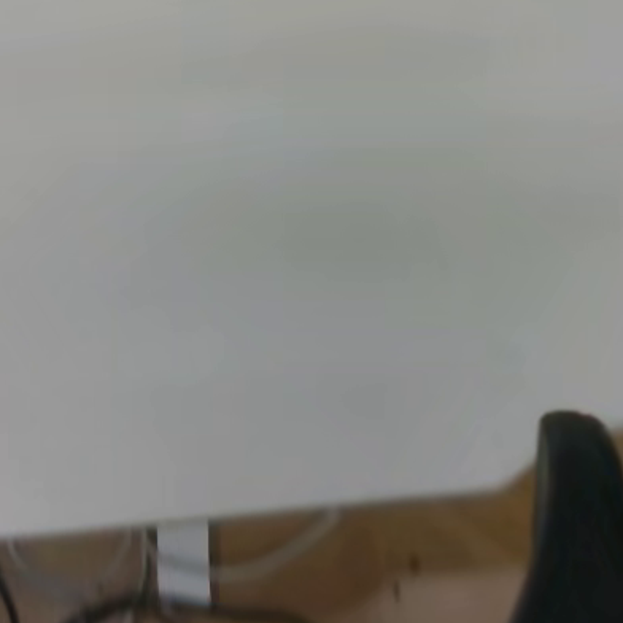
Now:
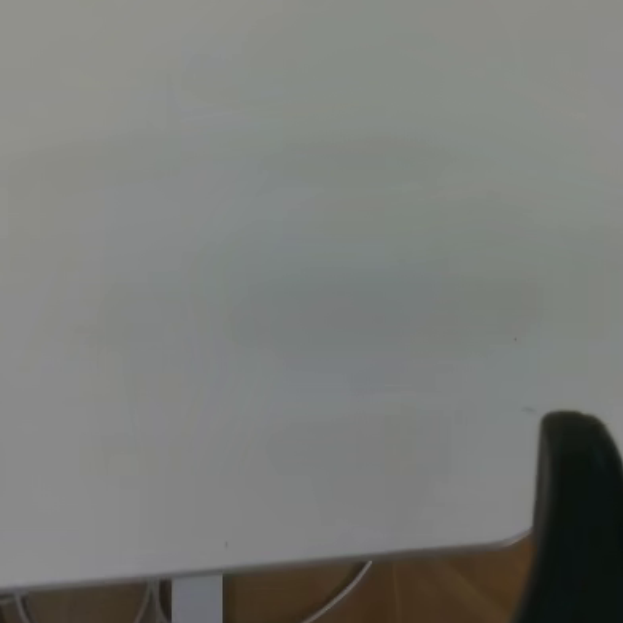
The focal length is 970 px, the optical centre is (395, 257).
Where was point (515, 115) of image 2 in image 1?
[505, 44]
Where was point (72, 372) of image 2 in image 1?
[58, 320]
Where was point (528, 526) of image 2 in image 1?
on the gripper
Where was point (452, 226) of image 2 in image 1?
[441, 162]
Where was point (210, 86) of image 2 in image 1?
[187, 18]
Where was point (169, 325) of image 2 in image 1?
[155, 269]
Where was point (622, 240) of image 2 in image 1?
[614, 173]
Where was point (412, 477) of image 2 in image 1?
[406, 418]
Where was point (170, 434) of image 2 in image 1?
[161, 380]
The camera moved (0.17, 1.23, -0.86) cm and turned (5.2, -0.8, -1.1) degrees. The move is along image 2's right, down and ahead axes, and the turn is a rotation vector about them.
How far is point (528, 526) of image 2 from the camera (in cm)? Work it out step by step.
Same point in image 1: it moves with the camera, so can't triangulate
Depth by eye ~ 9.7 cm
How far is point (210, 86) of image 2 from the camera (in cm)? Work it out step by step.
Same point in image 1: (187, 18)
Lens distortion: small
With the camera's turn undone = (187, 18) rotated by (-5.2, 0.8, 1.1) degrees = (208, 106)
Disparity in y = 106 - 86 = 20 px
Pixels from centre = 106 - 257 = -151 px
Depth = (focal length * move down - pixels from centre * move ahead) / disparity = (970 * 1.23 - (-151) * (-0.86)) / 20 = (1193.1 - 129.86) / 20 = 1063.24 / 20 = 53.2 cm
